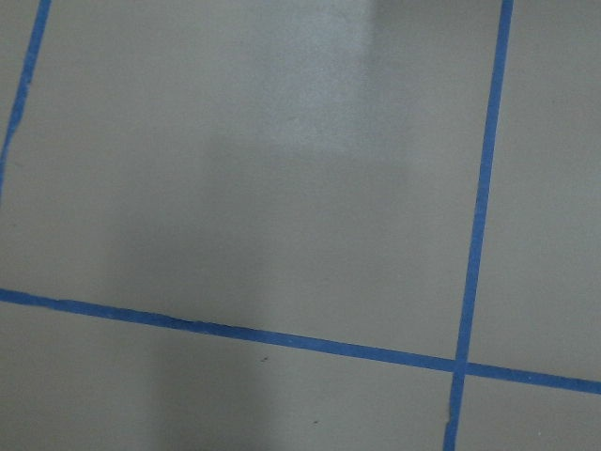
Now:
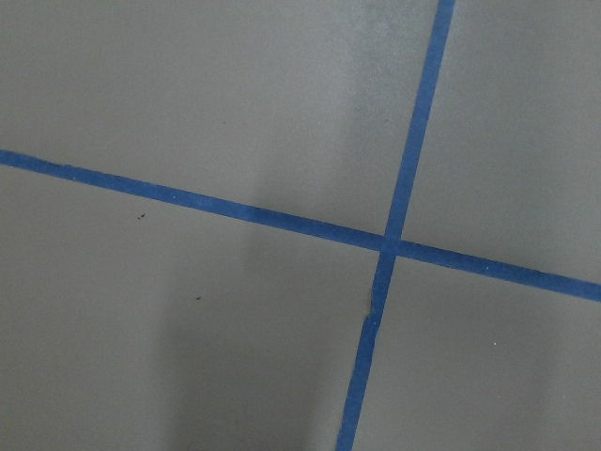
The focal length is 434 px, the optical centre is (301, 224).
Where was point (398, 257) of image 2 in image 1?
[467, 376]
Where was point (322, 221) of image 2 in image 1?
[407, 352]
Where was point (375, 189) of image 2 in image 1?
[444, 325]
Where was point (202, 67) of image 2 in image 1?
[303, 236]
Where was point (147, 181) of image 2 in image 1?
[267, 330]
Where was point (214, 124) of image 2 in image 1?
[317, 281]
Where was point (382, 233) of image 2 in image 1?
[453, 358]
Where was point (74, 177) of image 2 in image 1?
[205, 330]
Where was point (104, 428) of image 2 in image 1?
out of view
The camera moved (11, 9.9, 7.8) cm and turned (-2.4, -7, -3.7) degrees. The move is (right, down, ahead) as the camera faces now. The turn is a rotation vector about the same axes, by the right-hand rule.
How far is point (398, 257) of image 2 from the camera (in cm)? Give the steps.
Same point in image 1: (467, 376)
Lens distortion: small
Corrected for the turn = (467, 376) rotated by (2.4, 7, 3.7) degrees = (518, 376)
Shift in x = 518 - 398 = 120 px
Pixels from centre = 518 - 301 = 217 px
Depth = (focal length * move right - pixels from centre * move ahead) / shift = (434 * 11 - 217 * 7.8) / 120 = (4774 - 1692.6) / 120 = 3081.4 / 120 = 25.7 cm
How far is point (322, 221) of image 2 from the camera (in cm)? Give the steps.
Same point in image 1: (407, 352)
Lens distortion: small
Corrected for the turn = (407, 352) rotated by (2.4, 7, 3.7) degrees = (455, 345)
Shift in x = 455 - 322 = 133 px
Pixels from centre = 455 - 301 = 154 px
Depth = (focal length * move right - pixels from centre * move ahead) / shift = (434 * 11 - 154 * 7.8) / 133 = (4774 - 1201.2) / 133 = 3572.8 / 133 = 26.9 cm
